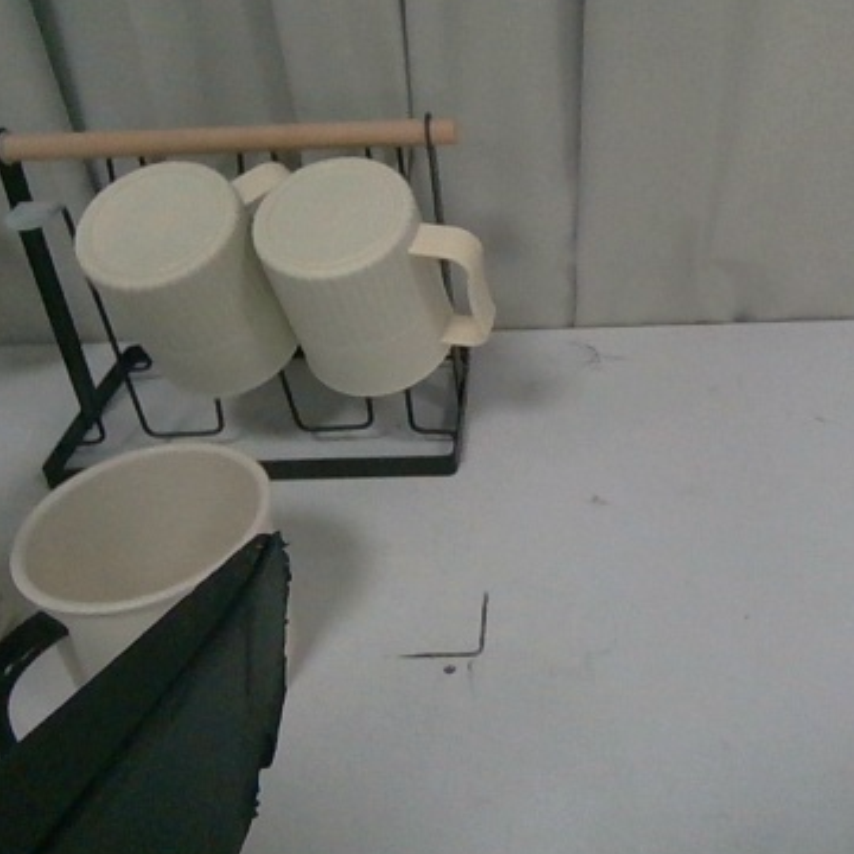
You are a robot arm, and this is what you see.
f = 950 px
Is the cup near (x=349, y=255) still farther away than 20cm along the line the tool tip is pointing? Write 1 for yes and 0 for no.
1
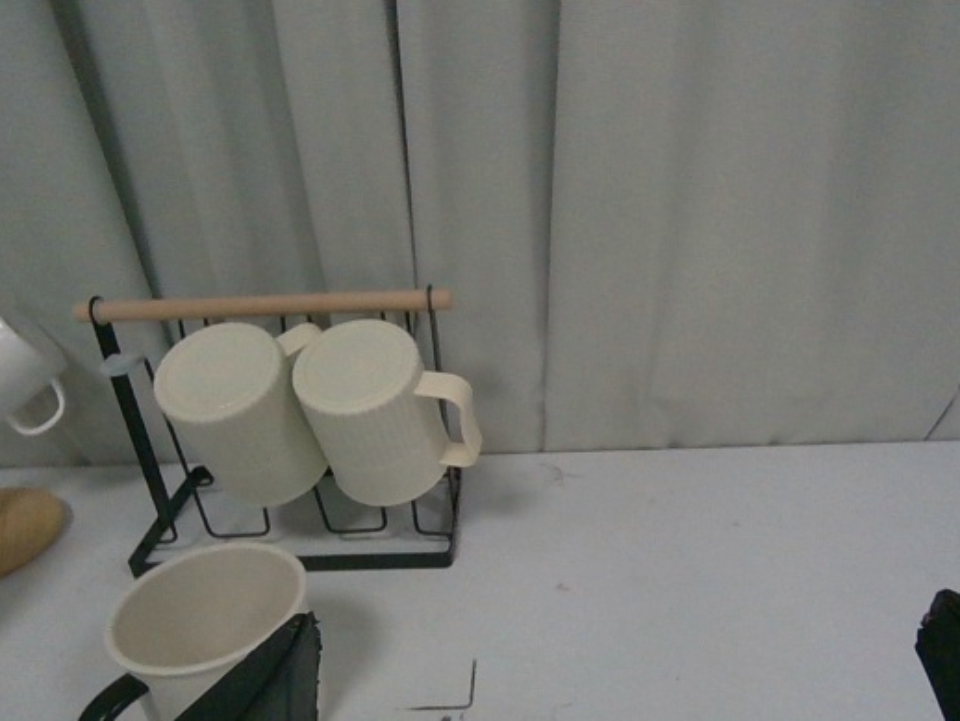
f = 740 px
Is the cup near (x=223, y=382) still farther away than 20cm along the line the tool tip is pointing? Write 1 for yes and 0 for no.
1
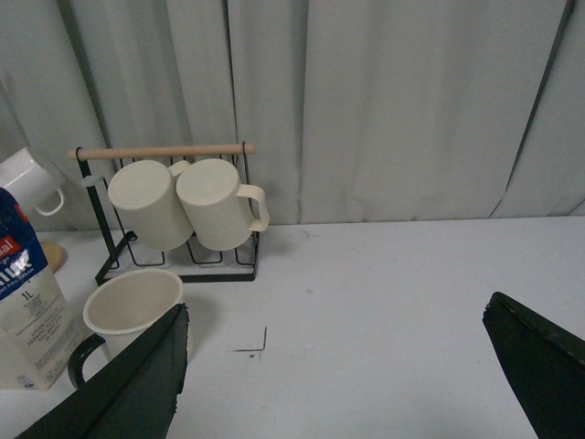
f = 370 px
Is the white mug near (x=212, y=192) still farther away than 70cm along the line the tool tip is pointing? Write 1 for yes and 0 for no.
0
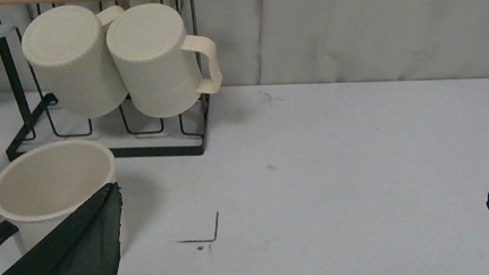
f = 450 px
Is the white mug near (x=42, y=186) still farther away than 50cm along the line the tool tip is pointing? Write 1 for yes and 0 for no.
0
